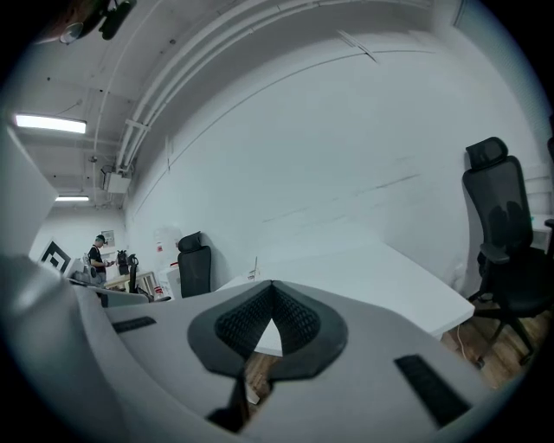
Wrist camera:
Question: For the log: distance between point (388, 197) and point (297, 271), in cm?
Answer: 65.4 centimetres

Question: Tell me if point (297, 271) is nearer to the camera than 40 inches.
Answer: yep

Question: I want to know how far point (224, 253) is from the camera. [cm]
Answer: 107.4 centimetres

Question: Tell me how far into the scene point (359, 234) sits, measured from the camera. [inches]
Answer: 26.5 inches

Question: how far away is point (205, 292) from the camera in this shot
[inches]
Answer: 37.0 inches

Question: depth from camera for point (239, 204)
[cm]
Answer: 98.6 centimetres

